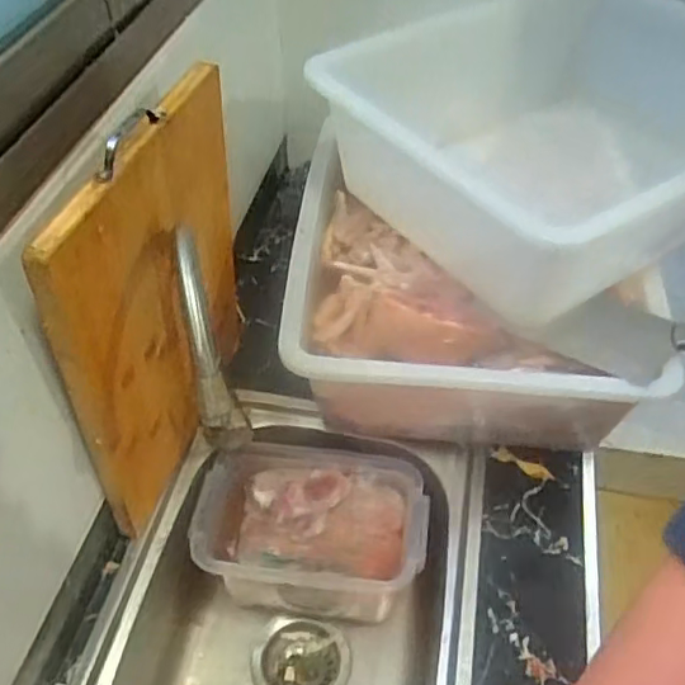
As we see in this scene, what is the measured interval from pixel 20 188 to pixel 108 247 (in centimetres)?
6.8

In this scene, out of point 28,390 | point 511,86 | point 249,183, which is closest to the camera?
point 28,390

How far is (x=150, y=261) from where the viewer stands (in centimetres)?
59.3

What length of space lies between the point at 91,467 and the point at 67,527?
5.2 cm

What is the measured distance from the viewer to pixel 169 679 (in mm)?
770

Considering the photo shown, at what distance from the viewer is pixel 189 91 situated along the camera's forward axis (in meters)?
0.555

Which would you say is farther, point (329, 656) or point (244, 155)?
point (244, 155)

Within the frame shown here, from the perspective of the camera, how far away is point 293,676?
79.3 centimetres

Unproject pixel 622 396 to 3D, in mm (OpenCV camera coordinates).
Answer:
(249, 48, 648)

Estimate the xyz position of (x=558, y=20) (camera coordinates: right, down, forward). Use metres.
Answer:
(0.246, -0.365, 0.828)

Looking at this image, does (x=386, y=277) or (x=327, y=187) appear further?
(x=327, y=187)

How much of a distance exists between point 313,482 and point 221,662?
22.0cm

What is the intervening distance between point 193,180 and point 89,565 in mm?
356

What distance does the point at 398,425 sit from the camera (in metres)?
0.768

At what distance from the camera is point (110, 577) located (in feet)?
2.264

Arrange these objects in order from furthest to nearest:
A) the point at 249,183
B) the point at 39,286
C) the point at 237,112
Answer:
the point at 249,183, the point at 237,112, the point at 39,286

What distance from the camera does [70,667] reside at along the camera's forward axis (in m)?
0.633

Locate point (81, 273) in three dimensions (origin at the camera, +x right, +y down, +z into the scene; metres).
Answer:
(-0.176, -0.047, 0.492)

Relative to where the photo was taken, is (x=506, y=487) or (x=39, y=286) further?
(x=506, y=487)

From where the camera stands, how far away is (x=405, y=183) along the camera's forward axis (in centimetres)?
75.2

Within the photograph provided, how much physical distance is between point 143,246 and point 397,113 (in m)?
0.389

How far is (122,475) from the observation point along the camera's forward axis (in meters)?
0.667

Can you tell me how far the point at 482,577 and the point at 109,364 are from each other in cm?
39.4
